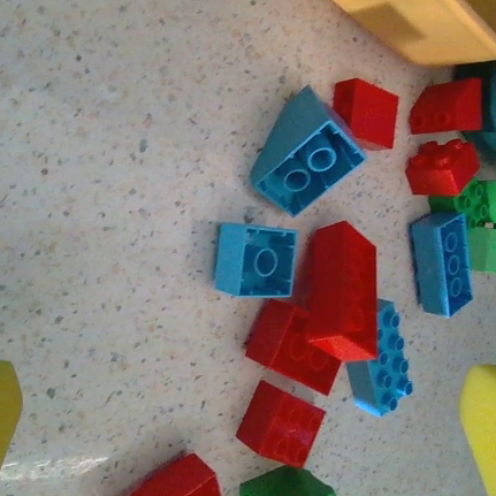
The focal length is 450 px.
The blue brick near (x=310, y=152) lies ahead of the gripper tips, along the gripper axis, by 0.134 meters.
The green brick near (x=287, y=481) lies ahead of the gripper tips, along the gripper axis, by 0.080 meters.
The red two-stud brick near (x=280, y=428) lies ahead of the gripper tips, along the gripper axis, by 0.082 meters.
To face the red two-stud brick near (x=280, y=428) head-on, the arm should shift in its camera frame down.
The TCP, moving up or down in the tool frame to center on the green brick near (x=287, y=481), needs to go 0.156 meters down.
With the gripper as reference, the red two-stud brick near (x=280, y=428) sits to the right.
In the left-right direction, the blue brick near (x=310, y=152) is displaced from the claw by 0.032 meters right.
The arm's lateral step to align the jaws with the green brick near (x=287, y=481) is 0.026 meters right.
